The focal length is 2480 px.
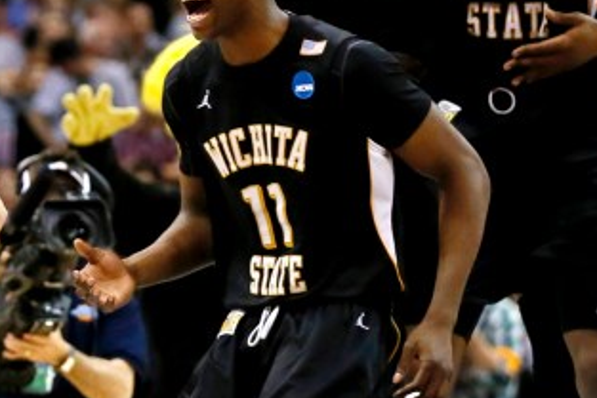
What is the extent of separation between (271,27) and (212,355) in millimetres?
1085

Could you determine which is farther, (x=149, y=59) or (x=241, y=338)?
(x=149, y=59)

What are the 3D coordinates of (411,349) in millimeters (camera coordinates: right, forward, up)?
(349, 7795, -469)

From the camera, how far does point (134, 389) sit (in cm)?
1044

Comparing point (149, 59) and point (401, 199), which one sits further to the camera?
point (149, 59)

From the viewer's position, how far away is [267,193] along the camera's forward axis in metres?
8.01

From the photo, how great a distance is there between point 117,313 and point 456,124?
2.27 m

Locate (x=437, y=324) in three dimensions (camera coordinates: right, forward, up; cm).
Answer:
(43, 781, -39)

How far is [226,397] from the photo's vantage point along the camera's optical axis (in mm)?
7974

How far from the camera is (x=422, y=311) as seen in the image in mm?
8797

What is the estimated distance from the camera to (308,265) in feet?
26.1

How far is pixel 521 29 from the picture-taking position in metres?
8.76

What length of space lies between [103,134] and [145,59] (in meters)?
8.44

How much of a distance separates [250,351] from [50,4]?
40.1ft

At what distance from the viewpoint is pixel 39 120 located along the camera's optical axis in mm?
17830

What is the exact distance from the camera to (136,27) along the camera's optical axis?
19380mm

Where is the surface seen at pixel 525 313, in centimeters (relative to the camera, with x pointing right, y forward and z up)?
(82, 910, -41)

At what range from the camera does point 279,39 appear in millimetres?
8040

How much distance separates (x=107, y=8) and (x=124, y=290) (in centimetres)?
1173

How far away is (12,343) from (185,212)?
1.63 meters
